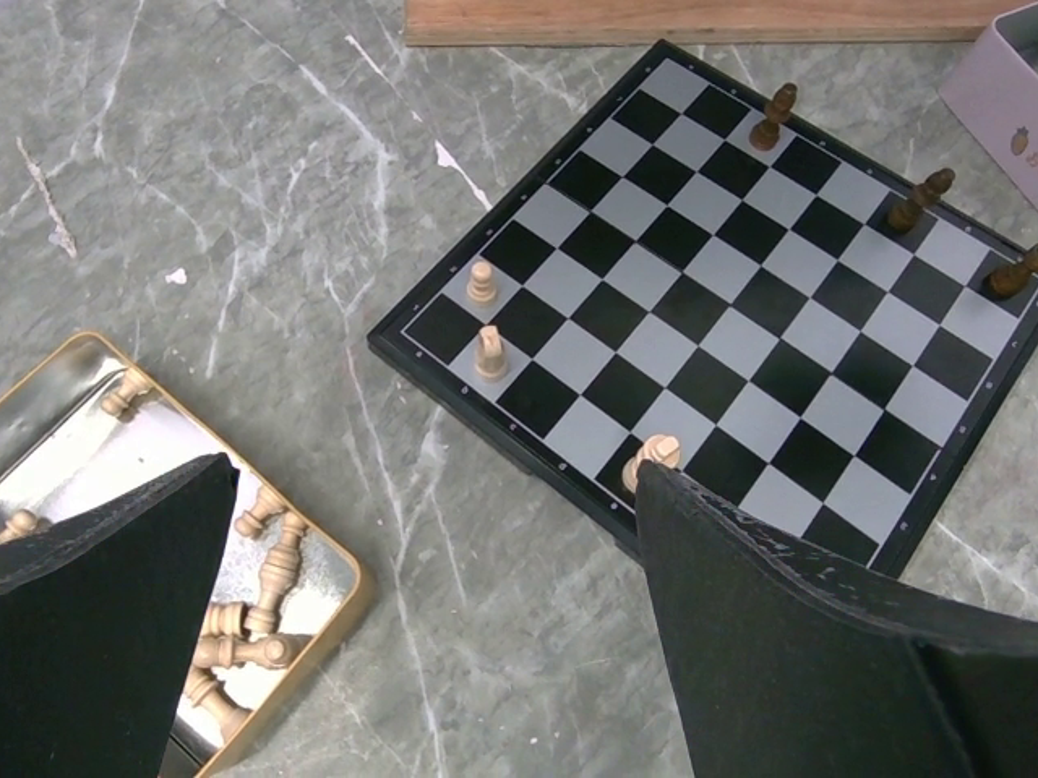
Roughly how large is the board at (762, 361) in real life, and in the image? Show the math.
True span ≈ 27.8 cm
Opposite edges: (500, 204), (954, 477)
Span in the image = √((954 - 500)² + (477 - 204)²) = 530 px
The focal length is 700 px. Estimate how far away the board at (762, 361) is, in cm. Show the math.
Distance = focal length × true span / span in the image = 700 × 27.8 / 530 = 36.7 cm
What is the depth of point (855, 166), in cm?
41.6
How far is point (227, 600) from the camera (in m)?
0.344
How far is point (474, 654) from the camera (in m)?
0.335
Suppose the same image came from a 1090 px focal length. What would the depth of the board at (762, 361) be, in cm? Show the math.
Distance = focal length × true span / span in the image = 1090 × 27.8 / 530 = 57.2 cm
